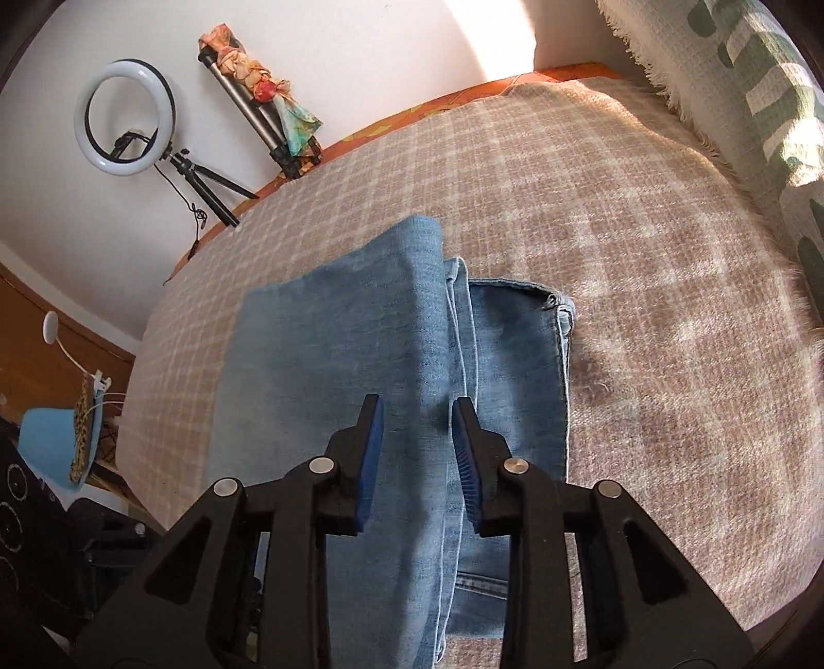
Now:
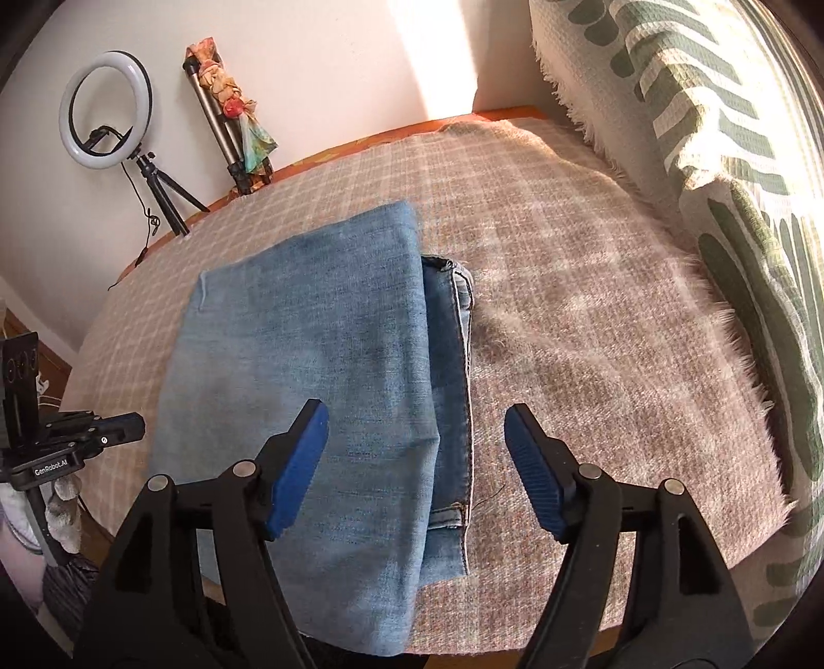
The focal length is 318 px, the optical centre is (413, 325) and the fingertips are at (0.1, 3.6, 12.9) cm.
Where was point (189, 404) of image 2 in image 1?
[243, 421]
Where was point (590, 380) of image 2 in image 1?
[694, 434]
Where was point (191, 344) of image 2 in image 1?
[244, 357]
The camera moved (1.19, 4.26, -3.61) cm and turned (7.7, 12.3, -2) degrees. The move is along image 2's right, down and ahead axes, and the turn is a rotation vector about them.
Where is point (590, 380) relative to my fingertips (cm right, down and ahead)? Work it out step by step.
In image 1: (694, 434)
Lens distortion: too large to triangulate
Depth by eye ≈ 15.8 cm
Right of the camera ≈ 10.1 cm
Down from the camera ≈ 3.1 cm
Offset = (right, down, depth) − fingertips = (10.1, 3.1, 15.8) − (0.1, 3.6, 12.9) = (10.0, -0.5, 2.9) cm
If I closed now, would that point be between the fingertips? no
